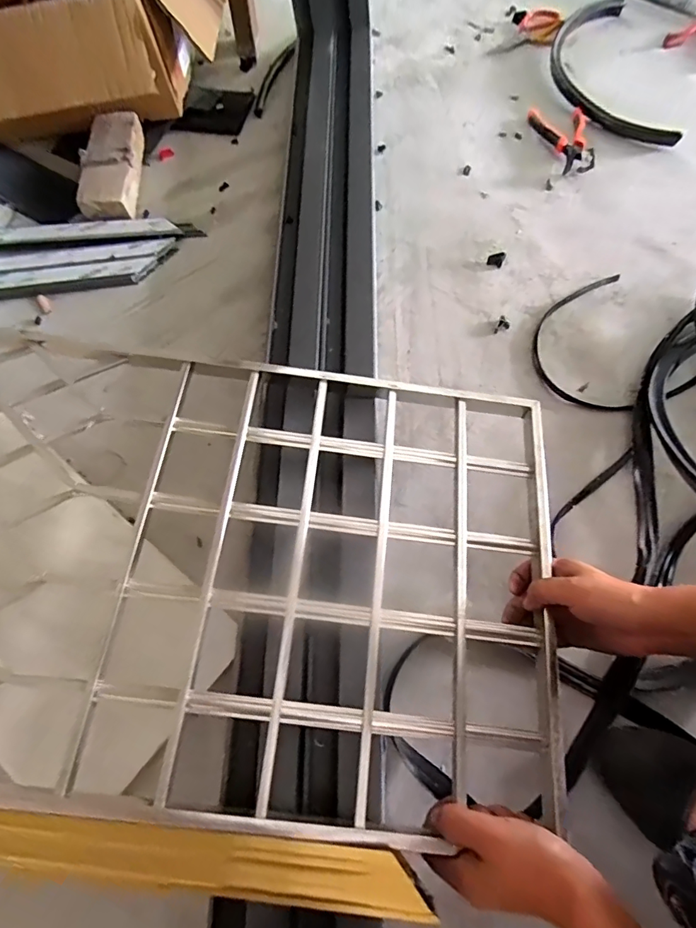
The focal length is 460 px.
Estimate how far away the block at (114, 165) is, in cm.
74.4
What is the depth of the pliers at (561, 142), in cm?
80.1
